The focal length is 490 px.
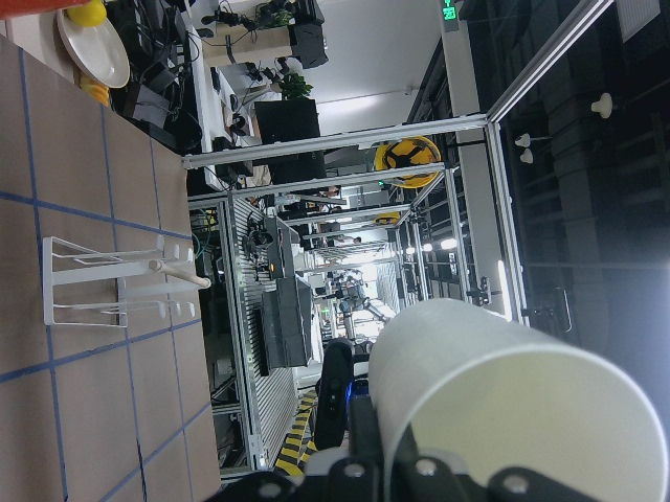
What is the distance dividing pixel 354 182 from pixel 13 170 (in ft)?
4.62

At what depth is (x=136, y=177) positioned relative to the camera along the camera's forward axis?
1083 mm

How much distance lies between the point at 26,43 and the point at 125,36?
1.050 feet

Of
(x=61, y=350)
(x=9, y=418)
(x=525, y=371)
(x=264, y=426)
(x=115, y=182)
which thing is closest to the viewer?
(x=525, y=371)

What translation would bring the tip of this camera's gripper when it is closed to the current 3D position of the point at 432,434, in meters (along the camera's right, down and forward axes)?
(0.024, 0.013, 0.027)

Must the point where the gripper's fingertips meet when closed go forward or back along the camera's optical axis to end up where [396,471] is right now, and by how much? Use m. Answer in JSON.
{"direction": "back", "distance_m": 0.044}

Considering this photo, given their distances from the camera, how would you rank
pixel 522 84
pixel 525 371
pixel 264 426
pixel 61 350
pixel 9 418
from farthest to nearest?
pixel 264 426
pixel 522 84
pixel 61 350
pixel 9 418
pixel 525 371

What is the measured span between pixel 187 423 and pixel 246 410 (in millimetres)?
797

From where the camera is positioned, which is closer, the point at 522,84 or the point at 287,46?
the point at 522,84

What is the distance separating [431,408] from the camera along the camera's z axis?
189 millimetres

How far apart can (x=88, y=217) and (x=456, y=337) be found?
2.834 ft

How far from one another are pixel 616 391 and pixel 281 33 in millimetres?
2256

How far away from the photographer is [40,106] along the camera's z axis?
29.59 inches

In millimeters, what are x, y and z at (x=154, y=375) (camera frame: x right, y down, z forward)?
(-394, 265, 1044)

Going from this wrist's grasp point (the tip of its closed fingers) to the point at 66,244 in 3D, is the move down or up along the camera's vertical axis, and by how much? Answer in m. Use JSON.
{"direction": "up", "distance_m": 0.071}

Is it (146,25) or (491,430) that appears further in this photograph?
(146,25)

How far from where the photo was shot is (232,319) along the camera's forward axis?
6.477 ft

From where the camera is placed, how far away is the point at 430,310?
181mm

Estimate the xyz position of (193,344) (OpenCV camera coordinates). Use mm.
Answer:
(-391, 248, 1311)

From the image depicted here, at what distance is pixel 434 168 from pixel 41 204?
4.905 ft

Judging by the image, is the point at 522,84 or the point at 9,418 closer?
the point at 9,418

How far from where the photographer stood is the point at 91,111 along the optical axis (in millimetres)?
913

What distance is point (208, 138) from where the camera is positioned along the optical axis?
201.9 cm

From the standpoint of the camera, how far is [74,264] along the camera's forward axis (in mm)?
795

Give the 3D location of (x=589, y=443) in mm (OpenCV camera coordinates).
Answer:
(81, 62, 156)

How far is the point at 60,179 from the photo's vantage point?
781mm

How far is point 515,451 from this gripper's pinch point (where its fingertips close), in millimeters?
58
